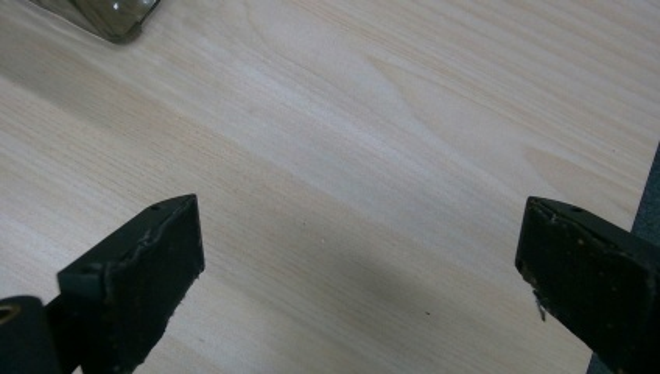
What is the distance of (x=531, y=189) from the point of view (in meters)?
0.158

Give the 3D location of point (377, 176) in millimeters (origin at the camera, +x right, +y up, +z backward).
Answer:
(22, 4, -154)

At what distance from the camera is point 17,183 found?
0.143 m

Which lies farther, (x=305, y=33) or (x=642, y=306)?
(x=305, y=33)

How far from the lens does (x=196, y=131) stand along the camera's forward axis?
15.3 centimetres

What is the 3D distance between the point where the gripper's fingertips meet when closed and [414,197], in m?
0.051

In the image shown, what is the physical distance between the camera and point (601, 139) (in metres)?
0.166

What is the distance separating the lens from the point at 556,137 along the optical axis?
164 millimetres

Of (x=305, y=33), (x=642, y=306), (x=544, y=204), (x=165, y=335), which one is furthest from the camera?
(x=305, y=33)

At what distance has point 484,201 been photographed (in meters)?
0.155

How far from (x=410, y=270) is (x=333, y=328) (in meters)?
0.040

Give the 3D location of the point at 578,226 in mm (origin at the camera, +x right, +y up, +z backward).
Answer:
(53, -9, -72)

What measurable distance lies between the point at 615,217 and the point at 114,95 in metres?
0.240

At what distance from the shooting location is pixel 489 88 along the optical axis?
0.550 ft

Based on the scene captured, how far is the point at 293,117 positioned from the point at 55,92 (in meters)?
0.108

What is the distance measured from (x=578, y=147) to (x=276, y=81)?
0.150m

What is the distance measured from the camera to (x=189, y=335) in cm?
13.5

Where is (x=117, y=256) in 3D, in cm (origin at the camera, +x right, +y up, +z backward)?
(-3.8, -1.3, -6.1)

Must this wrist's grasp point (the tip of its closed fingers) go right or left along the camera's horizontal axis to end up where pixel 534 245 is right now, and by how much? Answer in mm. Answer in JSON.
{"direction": "right", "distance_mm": 43}

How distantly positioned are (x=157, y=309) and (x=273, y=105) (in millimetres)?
109

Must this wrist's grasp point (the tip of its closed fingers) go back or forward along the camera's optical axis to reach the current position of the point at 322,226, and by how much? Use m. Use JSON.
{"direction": "forward", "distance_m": 0.036}

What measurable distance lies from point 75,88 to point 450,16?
7.30 inches

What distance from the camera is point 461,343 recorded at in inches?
5.59

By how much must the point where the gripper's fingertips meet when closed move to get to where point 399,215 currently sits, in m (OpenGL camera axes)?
(0.022, -0.007, -0.039)

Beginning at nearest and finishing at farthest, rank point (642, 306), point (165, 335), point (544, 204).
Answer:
point (642, 306) → point (544, 204) → point (165, 335)

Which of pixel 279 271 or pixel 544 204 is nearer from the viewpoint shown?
pixel 544 204
